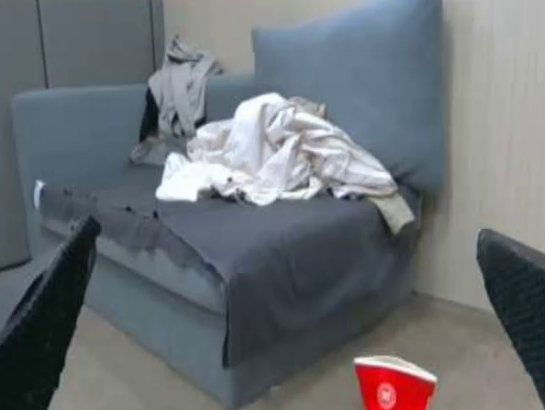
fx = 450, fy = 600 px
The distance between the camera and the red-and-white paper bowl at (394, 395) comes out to 82.4 cm.
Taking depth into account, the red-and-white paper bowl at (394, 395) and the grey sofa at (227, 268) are 35.7 cm apart.
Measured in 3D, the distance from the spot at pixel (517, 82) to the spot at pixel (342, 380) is 71.2 cm.
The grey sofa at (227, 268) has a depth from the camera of 82.8 cm.
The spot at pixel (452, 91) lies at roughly 127.7 cm from the camera.
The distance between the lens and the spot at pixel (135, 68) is 213.7 cm.
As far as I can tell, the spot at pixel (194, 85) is 180.2 cm from the camera.
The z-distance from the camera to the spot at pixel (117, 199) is 122.9 cm.
